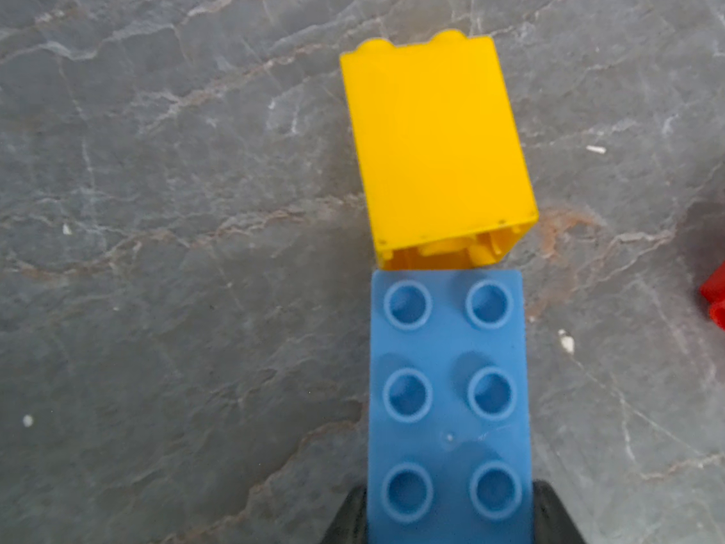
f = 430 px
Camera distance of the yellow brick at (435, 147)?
Depth: 3.2 inches.
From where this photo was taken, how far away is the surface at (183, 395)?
About 4.2 inches from the camera.
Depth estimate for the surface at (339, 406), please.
Estimated at 4.1 inches.
